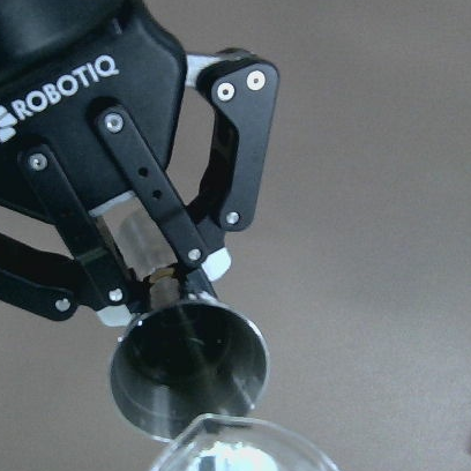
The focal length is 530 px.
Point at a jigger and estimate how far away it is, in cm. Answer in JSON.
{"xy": [188, 365], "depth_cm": 17.5}
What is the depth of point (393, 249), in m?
0.37
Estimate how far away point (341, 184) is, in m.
0.36
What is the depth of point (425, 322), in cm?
38.2
